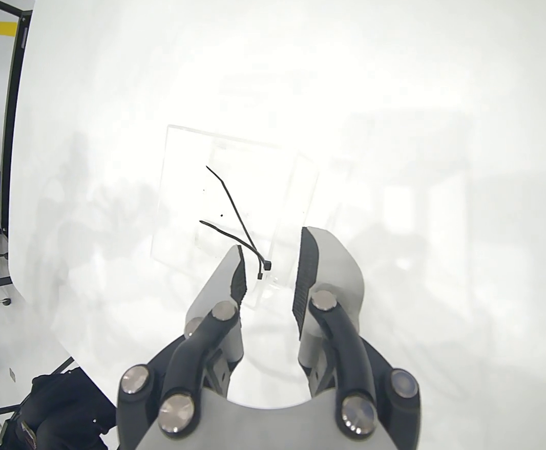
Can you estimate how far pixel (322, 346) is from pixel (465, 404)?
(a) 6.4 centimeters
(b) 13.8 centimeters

(b) 13.8 centimeters

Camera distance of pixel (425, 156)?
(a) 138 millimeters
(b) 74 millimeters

(a) 138 millimeters

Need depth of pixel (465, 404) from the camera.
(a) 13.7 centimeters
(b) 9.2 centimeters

(a) 13.7 centimeters

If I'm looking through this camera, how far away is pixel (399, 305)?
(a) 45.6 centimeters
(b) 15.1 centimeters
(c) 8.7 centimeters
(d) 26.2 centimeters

(b) 15.1 centimeters

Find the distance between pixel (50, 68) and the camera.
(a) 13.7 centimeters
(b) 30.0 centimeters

(b) 30.0 centimeters

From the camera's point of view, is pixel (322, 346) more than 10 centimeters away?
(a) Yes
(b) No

(b) No

